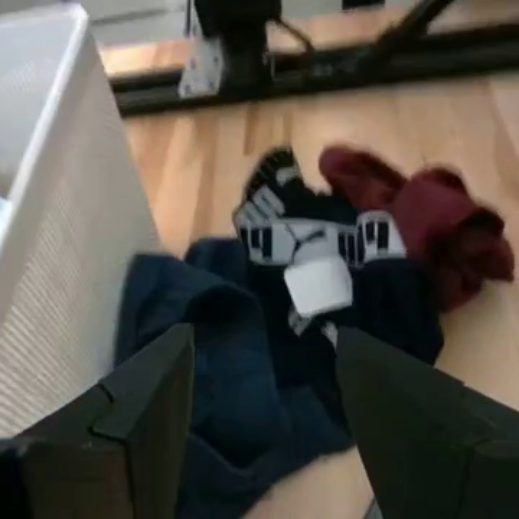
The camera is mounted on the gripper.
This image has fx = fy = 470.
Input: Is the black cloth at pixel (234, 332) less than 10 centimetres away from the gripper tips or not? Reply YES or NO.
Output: NO
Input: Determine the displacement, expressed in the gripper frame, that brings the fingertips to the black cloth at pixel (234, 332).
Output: 0.3 centimetres to the left, 9.9 centimetres down, 19.0 centimetres forward
